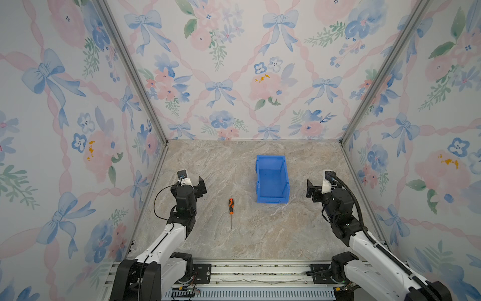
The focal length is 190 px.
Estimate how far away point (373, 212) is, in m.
0.978
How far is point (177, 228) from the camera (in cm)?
58.3
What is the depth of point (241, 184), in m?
1.029
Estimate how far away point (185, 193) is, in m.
0.647
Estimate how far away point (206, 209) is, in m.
0.936
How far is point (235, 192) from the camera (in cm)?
99.4
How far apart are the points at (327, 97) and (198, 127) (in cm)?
77.0
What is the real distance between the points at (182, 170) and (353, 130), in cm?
103.4
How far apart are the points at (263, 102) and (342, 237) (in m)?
0.757
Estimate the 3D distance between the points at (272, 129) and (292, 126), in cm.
12.4
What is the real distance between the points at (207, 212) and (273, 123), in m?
0.651
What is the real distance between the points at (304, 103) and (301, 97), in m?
0.046
